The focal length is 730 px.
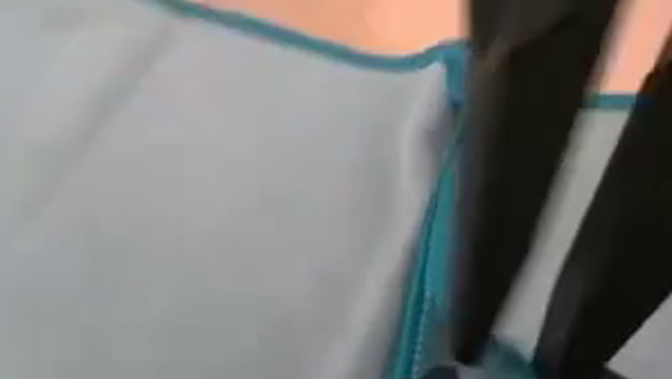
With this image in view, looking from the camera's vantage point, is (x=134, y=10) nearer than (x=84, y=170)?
No

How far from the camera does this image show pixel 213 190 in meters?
0.20

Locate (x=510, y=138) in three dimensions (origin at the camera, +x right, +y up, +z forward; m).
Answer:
(0.021, 0.006, 0.085)

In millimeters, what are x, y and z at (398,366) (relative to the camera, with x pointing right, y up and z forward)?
(14, -40, 161)

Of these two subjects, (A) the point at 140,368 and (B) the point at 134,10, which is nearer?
(A) the point at 140,368

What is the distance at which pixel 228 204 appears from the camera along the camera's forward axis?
0.19 meters

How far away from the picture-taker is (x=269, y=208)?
0.19 m

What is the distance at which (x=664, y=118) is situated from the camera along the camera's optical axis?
0.09 metres

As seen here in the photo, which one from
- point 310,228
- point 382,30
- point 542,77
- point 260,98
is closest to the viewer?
point 542,77

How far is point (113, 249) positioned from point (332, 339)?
2.27 inches

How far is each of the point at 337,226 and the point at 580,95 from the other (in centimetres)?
11.1

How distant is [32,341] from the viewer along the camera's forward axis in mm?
166

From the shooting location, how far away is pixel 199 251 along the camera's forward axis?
0.18 metres

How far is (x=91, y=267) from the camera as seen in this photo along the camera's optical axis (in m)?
0.18

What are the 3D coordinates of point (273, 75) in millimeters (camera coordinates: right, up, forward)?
(-17, 33, 229)

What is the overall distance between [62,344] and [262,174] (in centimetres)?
6.5

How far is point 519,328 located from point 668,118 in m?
0.08

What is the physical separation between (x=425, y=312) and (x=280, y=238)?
1.64 inches

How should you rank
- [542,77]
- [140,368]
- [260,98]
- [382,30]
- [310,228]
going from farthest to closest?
[382,30], [260,98], [310,228], [140,368], [542,77]

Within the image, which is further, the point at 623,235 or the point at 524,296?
the point at 524,296

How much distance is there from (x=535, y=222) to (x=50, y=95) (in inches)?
6.73

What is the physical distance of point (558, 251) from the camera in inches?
7.11

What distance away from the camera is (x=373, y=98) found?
0.22m
